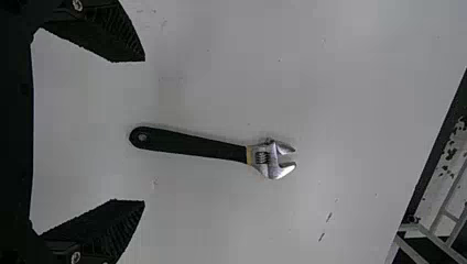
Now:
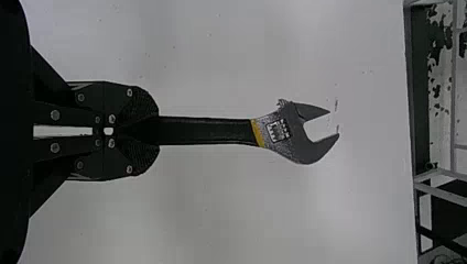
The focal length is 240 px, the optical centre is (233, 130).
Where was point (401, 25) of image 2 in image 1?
[424, 161]
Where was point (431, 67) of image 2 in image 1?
[456, 130]
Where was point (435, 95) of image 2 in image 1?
[448, 157]
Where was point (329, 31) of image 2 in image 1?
[351, 154]
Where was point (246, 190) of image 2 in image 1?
out of view
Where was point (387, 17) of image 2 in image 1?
[413, 151]
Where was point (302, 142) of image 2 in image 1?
moved
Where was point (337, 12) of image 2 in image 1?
[365, 139]
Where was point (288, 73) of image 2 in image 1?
[295, 183]
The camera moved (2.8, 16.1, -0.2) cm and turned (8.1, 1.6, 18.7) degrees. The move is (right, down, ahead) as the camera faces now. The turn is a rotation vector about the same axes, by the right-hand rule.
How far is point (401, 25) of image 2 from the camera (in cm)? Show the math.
Same point in image 1: (424, 161)
Lens distortion: small
Corrected for the turn = (424, 161) rotated by (-8.1, -1.6, -18.7) degrees = (420, 133)
Disparity in y = 133 - 25 = 108 px
Pixels from centre = 133 - 130 = 3 px
Depth = (focal length * move down - pixels from centre * move ahead) / disparity = (240 * 16.1 - 3 * (-0.2)) / 108 = (3864 - (-0.6)) / 108 = 3864.6 / 108 = 35.8 cm
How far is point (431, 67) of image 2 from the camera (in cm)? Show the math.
Same point in image 1: (456, 130)
Lens distortion: small
Corrected for the turn = (456, 130) rotated by (-8.1, -1.6, -18.7) degrees = (436, 95)
Disparity in y = 95 - 67 = 28 px
Pixels from centre = 95 - 130 = -35 px
Depth = (focal length * move down - pixels from centre * move ahead) / disparity = (240 * 16.1 - (-35) * (-0.2)) / 28 = (3864 - 7) / 28 = 3857 / 28 = 137.8 cm
